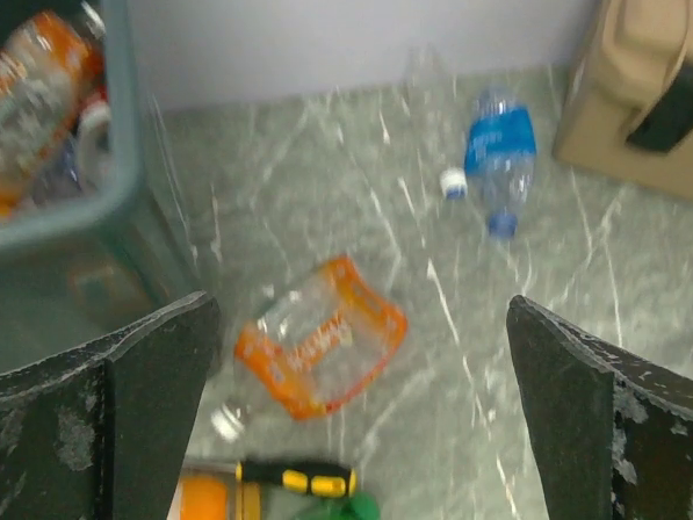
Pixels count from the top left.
After a 47 centimetres push forward along its pointing axis, is the end effector still shy of the orange bottle near (1, 131)? Write 1 for yes and 0 for no.
Answer: 0
Which side would I find the orange bottle near (1, 131) on relative to my fingers, left or right?
Answer: left
How far in front of the tool tip does the yellow-and-black screwdriver near (319, 478) sit along the gripper's pointing direction, ignoring sideways offset?
Answer: around 3.3 centimetres
